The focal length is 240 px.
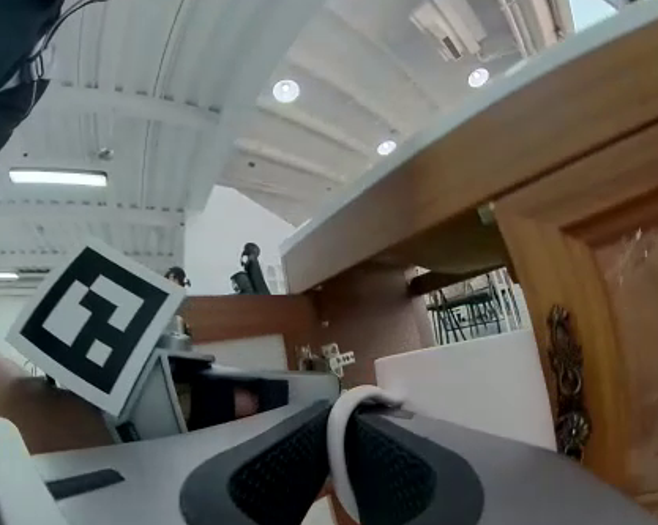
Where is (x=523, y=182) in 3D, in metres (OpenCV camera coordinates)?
(0.123, -0.055, 0.125)

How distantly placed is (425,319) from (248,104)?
2.19 meters

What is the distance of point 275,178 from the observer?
730.2 cm

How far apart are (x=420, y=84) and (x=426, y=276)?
245.38 inches

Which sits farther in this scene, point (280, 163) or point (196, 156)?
point (280, 163)

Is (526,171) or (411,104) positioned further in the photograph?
(411,104)

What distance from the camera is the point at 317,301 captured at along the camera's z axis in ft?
1.09

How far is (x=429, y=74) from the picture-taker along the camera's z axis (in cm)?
446.5

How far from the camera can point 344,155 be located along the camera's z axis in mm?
6914

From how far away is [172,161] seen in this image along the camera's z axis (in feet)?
7.93

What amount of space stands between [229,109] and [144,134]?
979mm

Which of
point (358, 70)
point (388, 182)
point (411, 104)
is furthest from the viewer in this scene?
point (411, 104)

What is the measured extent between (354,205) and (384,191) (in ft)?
0.13

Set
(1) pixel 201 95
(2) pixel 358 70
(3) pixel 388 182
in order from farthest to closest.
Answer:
1. (2) pixel 358 70
2. (1) pixel 201 95
3. (3) pixel 388 182

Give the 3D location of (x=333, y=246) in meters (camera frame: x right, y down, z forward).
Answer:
(0.005, -0.018, 0.270)

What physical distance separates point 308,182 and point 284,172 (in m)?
0.90

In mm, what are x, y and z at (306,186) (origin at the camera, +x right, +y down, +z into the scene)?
(-746, -2548, 7916)

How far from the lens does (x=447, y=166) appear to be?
16.9 cm

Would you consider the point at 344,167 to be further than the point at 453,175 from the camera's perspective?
Yes

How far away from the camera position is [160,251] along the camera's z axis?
13.497 feet

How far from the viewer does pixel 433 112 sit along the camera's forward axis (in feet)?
18.45

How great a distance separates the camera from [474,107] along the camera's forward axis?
6.07 inches

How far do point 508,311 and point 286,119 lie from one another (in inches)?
234.19
